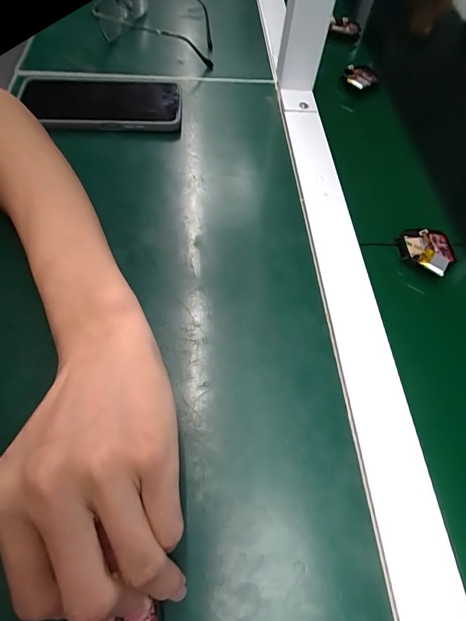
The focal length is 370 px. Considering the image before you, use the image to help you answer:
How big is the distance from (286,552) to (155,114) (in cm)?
38.1

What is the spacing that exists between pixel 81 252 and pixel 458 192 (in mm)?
1713

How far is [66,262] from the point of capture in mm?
219

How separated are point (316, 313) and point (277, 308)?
0.030 meters

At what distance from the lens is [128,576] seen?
0.147 m

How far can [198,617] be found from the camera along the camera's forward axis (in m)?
0.188

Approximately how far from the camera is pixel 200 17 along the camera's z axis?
450 mm

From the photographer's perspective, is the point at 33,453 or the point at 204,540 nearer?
the point at 33,453

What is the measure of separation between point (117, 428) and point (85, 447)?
0.014m

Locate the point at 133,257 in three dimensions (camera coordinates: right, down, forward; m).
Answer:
(-0.079, -0.042, 0.288)

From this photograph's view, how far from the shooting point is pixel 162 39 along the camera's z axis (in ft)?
1.345

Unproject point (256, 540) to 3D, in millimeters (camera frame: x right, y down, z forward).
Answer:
(13, 130, 207)

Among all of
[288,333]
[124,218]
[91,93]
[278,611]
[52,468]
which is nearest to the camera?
[52,468]

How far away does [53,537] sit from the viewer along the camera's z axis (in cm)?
13.5

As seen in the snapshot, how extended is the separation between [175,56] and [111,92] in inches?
4.00

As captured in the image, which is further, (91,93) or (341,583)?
(91,93)

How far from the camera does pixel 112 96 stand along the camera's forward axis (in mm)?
378

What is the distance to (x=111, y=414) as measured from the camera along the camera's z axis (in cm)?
16.2

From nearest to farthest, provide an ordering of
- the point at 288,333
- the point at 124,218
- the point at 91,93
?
the point at 288,333, the point at 124,218, the point at 91,93

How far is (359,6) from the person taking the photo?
1351 millimetres

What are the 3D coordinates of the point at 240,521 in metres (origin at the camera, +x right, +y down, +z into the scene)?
(0.004, 0.122, 0.211)

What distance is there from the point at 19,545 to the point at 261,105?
1.408 feet

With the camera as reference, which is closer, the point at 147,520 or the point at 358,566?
the point at 147,520
